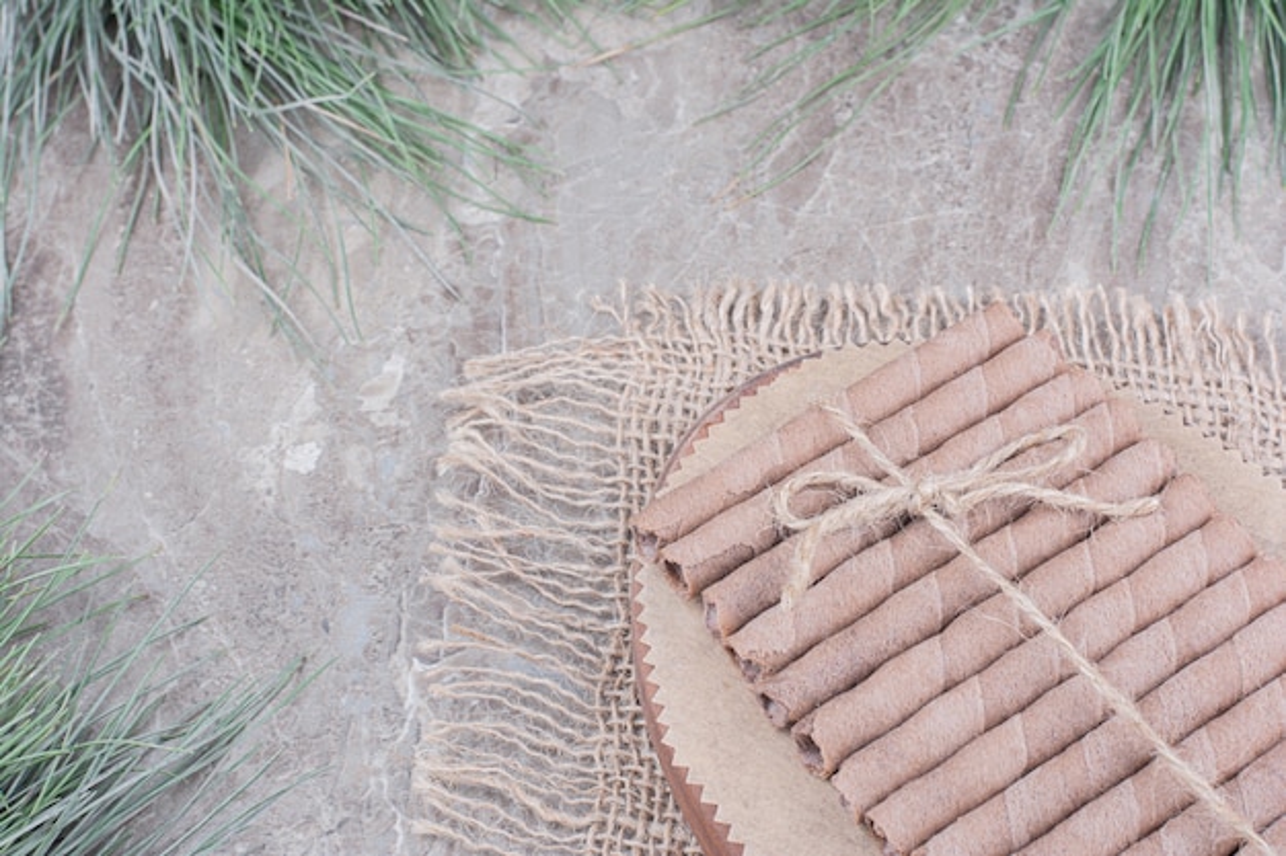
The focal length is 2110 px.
Between the twine knot near (931, 491) and the wafer stick near (1050, 668), who has larger size in reality?
[A] the twine knot [B] the wafer stick
B
Camera-to-twine knot near (931, 491) range?
[A] 342 cm [B] 101 cm [C] 55 cm [D] 186 cm
C
How far is the wafer stick near (1050, 668) from me, looking through this camera?
[A] 111 cm [B] 54 cm
B
What distance separates the beige wafer roll near (946, 592) from the camera?
[A] 18 cm [B] 38 cm [C] 27 cm [D] 55 cm
D
